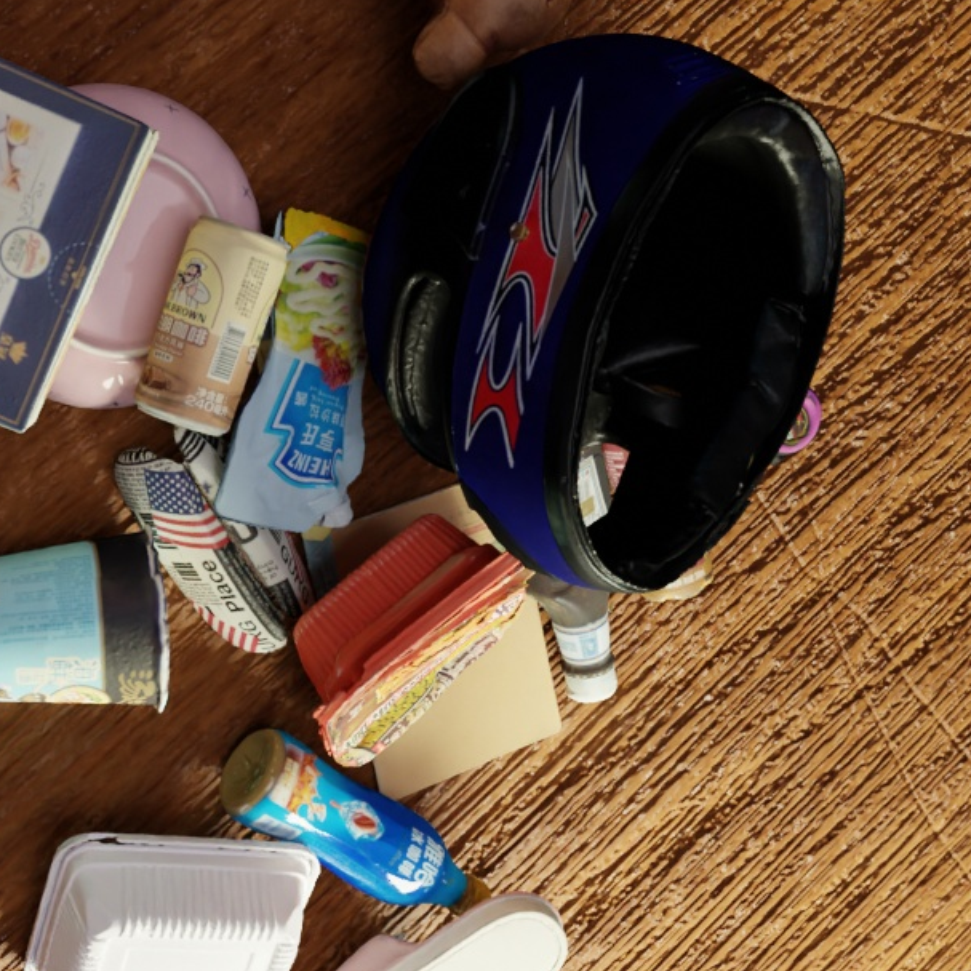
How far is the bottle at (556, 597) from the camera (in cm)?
102.0
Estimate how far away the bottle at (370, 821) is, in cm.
99.2
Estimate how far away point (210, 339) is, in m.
0.807
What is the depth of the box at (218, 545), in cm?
91.2
